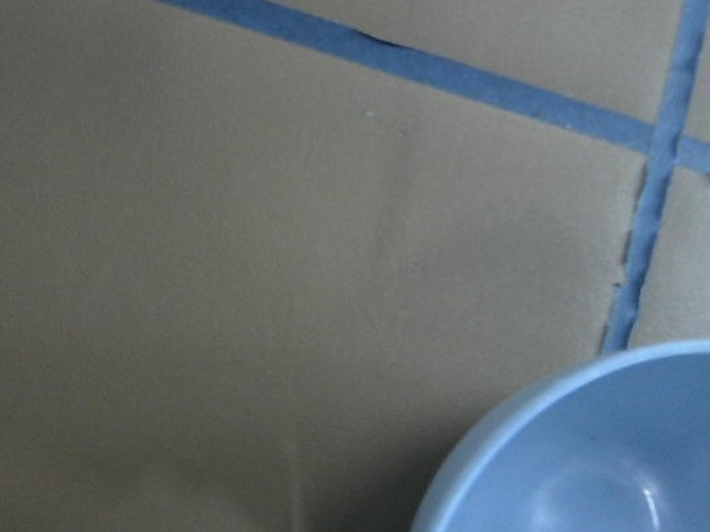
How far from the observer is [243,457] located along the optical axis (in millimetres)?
182

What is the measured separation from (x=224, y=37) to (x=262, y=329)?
89 millimetres

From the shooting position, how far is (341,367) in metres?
0.187

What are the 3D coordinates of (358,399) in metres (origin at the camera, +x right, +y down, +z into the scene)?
(0.001, 0.041, 0.188)

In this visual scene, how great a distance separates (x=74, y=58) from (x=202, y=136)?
0.139 ft

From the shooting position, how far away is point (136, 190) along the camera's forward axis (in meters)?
0.180

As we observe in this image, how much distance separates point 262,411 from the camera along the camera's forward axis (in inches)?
7.21

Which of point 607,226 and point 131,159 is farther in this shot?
point 607,226

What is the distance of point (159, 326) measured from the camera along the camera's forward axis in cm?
18.0

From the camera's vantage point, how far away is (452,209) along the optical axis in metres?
0.194

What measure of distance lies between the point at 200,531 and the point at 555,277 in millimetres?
134

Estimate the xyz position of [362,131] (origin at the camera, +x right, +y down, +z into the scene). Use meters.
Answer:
(0.002, -0.042, 0.190)

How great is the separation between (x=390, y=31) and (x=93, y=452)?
0.155 metres

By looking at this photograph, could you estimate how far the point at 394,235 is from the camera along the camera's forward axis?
0.191m

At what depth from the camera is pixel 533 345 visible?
0.197 metres

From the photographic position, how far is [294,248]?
0.612ft

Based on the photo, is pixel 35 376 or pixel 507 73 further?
pixel 507 73

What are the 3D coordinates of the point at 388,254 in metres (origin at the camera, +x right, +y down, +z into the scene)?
(0.010, -0.004, 0.190)

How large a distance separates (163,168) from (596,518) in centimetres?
17.1
